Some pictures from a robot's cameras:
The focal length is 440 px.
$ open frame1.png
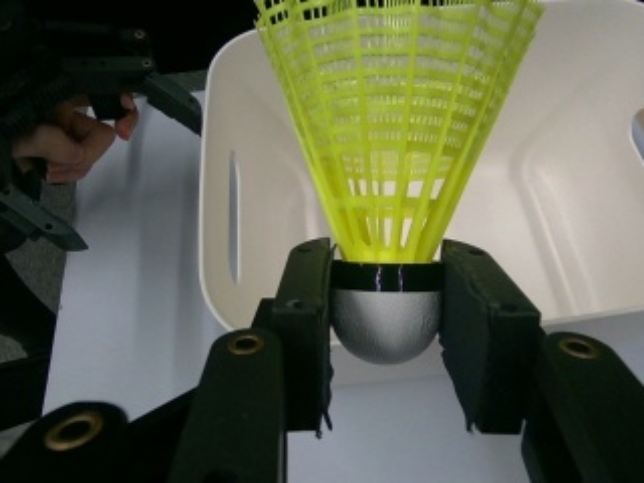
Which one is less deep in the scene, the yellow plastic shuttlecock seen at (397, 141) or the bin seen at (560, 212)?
The yellow plastic shuttlecock is nearer the lens.
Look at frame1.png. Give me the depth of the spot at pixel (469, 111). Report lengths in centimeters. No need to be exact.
8cm from the camera.
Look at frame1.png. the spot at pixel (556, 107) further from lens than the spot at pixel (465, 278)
Yes
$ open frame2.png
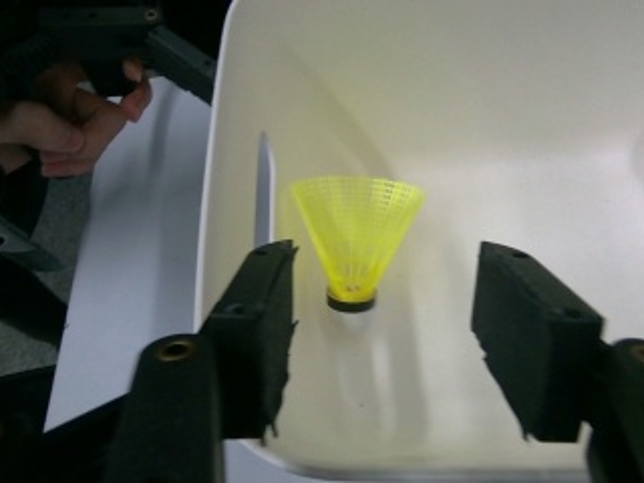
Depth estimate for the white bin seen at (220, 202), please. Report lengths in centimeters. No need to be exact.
Somewhere near 13cm.
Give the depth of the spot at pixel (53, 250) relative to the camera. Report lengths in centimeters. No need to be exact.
Estimated at 110cm.
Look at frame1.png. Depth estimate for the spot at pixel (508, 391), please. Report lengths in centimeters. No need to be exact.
I'd say 7cm.
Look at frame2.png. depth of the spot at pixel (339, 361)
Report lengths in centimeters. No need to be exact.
24cm or so.
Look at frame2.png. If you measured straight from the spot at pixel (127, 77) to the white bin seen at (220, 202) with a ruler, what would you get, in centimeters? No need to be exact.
It's about 13cm.
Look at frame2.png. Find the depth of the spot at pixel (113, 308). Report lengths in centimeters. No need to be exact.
I'd say 28cm.
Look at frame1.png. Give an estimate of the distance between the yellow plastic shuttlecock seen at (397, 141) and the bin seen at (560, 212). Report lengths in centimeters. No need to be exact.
Somewhere around 31cm.
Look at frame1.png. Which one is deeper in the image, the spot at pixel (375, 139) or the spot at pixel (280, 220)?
Probably the spot at pixel (280, 220).
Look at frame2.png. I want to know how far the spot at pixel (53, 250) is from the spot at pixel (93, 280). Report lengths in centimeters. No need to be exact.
roughly 95cm
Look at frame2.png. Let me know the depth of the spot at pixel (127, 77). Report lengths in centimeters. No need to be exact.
I'd say 22cm.
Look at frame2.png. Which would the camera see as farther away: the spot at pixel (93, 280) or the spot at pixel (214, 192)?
The spot at pixel (93, 280) is further.
